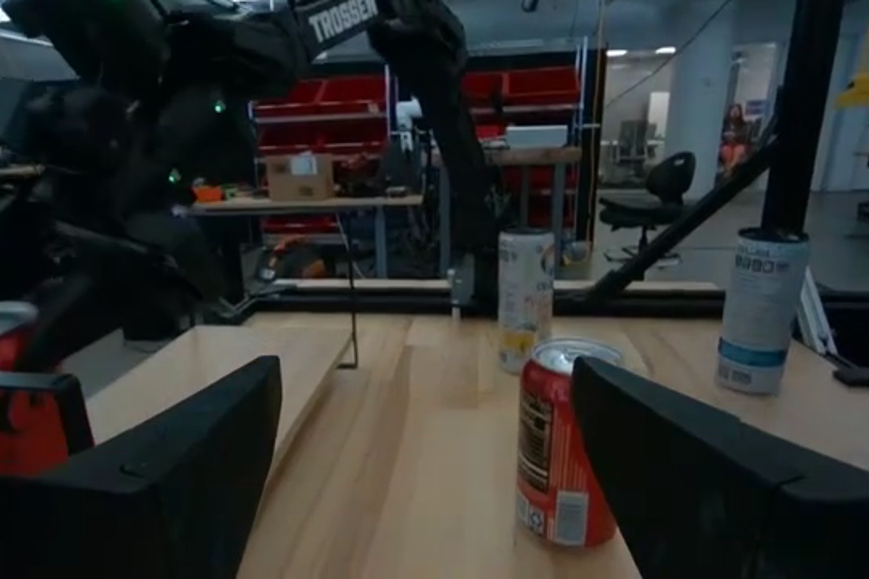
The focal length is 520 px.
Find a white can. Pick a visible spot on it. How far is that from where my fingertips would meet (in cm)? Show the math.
Where the fingertips would meet: pixel (439, 385), depth ≈ 11.0 cm
White can: pixel (768, 274), depth ≈ 46.4 cm
Ahead = object depth - fingertip depth = 46.4 - 11.0 = 35.4 cm
Right of the fingertips ≈ 32.9 cm
Down from the fingertips ≈ -3.7 cm
Straight-line distance = √(ahead² + right² + down²) = √(35.4² + 32.9² + (-3.7)²) = 48.5 cm
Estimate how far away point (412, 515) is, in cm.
36.3
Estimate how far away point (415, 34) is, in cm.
51.4
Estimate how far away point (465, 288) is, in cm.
76.5
